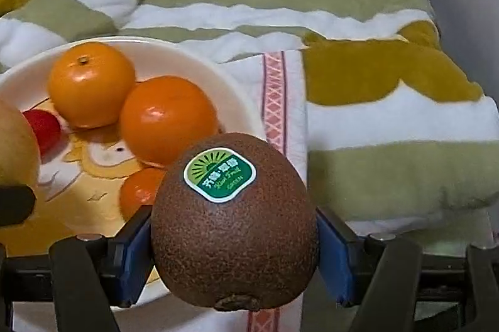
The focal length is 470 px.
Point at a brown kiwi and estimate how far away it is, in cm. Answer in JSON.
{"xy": [244, 251], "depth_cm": 11.2}
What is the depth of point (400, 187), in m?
0.424
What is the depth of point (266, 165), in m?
0.126
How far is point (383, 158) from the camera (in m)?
0.430
